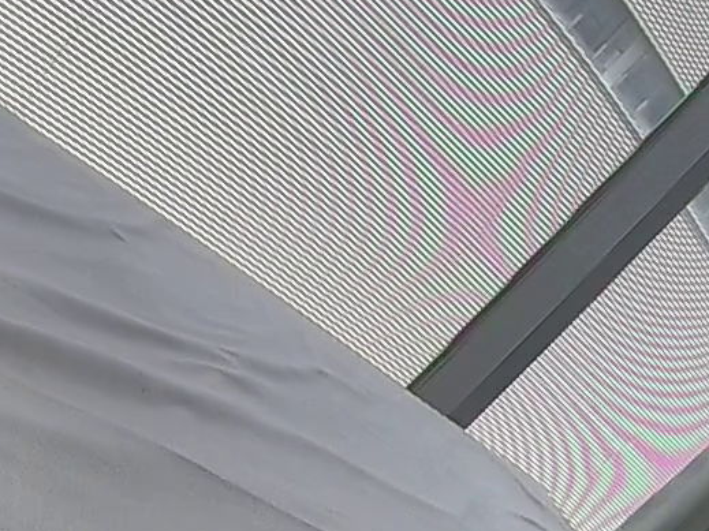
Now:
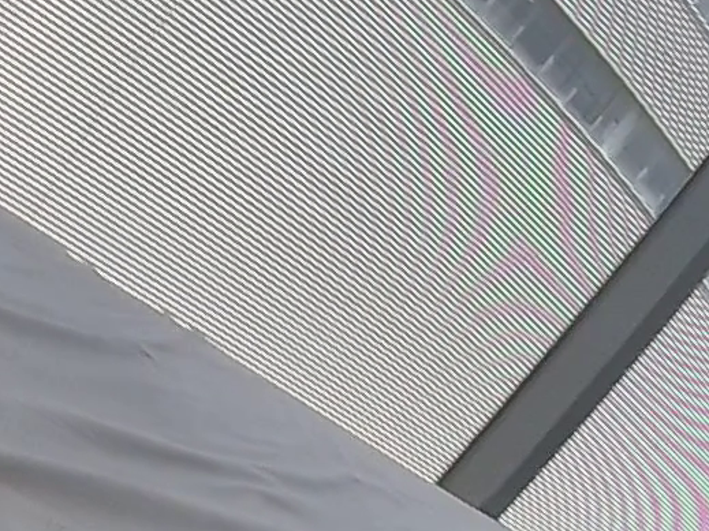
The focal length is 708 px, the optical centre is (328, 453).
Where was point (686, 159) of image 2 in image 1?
[682, 86]
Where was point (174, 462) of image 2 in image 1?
[137, 337]
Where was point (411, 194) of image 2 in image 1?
[396, 97]
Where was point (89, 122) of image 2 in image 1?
[72, 8]
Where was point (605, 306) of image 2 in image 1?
[586, 225]
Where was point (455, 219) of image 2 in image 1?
[439, 125]
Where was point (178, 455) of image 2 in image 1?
[142, 331]
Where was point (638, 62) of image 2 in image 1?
out of view
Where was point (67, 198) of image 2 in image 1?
[47, 84]
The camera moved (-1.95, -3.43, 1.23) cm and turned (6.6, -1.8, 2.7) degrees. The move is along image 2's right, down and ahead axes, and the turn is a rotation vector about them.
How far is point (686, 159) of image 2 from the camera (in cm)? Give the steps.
Match in image 1: (682, 86)
Lens distortion: too large to triangulate
Depth by eye ≈ 139.8 cm
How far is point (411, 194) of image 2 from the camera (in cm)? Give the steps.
Match in image 1: (396, 97)
Lens distortion: too large to triangulate
Depth by eye ≈ 126.6 cm
